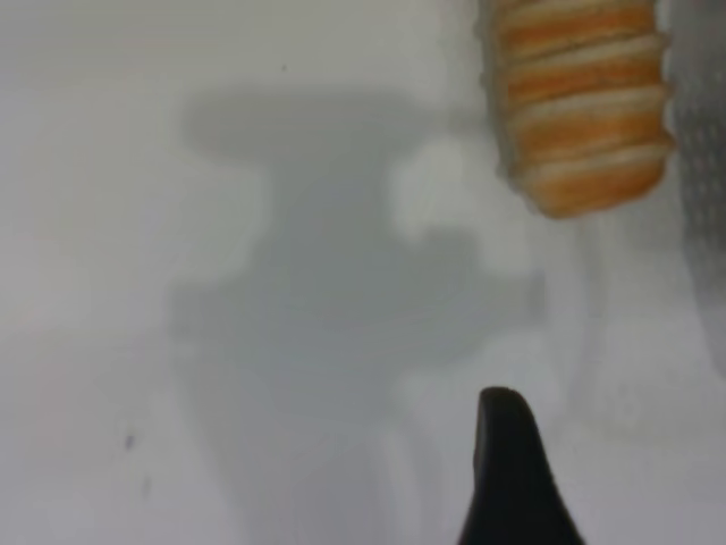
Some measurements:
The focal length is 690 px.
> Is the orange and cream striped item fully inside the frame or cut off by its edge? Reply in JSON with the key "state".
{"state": "cut off by the edge"}
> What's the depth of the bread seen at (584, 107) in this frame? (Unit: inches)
10.0in, roughly.
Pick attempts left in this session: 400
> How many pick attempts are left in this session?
There are 400 pick attempts left.
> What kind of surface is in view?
It is a plain, smooth, whitish-grey surface.
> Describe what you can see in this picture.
A pale, slightly blurry surface fills most of the view, with a large grey shadow across it. An orange-brown and cream ridged item that looks like bread or a pastry is at the top right, beside a grey textured strip along the right edge. A dark, rounded finger-like shape pokes up from the bottom.
